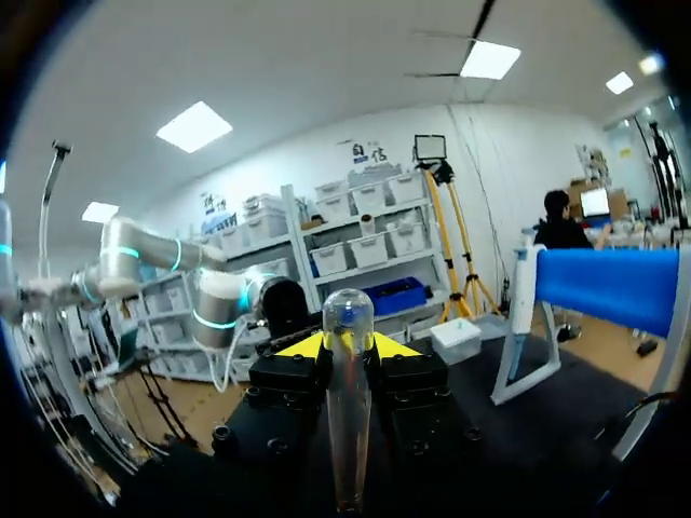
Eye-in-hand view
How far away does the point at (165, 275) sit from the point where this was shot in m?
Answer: 2.01 metres
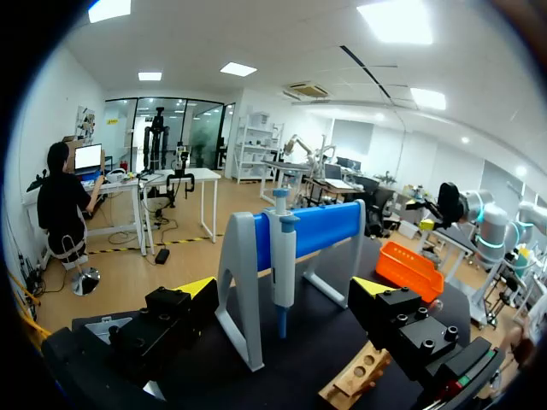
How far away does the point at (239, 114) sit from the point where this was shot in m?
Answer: 4.09 metres
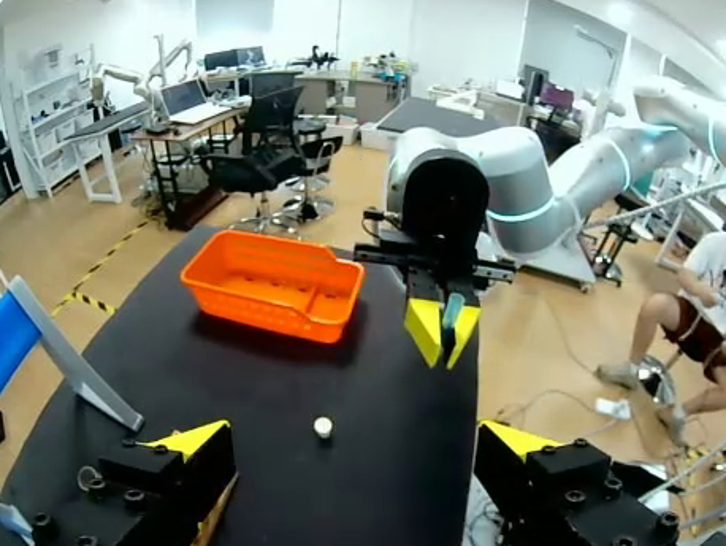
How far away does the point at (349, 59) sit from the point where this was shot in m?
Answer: 4.32 metres
